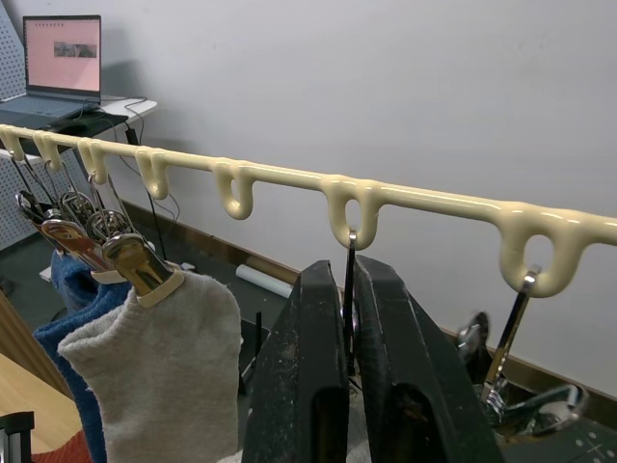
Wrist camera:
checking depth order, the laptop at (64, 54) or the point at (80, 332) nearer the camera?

the point at (80, 332)

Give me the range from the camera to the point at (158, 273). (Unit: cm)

17 cm

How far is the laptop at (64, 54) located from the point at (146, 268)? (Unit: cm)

117 cm

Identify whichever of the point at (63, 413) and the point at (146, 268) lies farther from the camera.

the point at (63, 413)

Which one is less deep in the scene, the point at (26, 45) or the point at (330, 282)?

the point at (330, 282)

